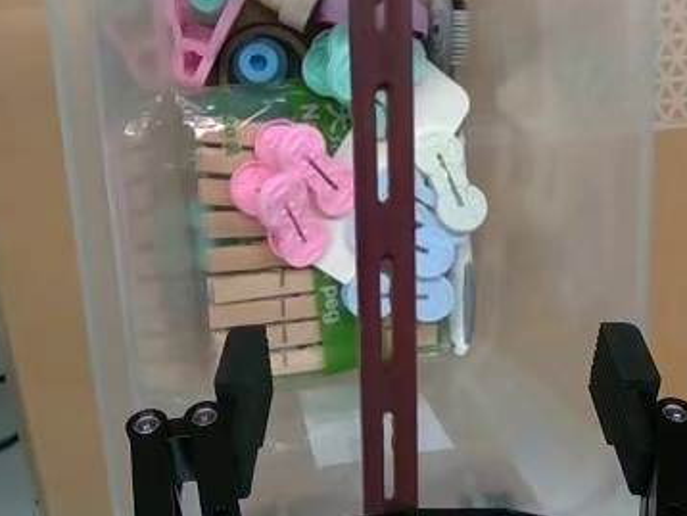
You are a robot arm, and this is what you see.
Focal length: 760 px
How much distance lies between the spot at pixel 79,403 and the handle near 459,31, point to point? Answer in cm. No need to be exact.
28
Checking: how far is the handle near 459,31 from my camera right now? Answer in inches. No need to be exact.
15
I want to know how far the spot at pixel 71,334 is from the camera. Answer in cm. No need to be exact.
41
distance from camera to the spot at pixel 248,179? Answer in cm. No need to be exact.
34
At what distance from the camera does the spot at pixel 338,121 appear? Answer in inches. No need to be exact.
14
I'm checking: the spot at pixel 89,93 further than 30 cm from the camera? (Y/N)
N
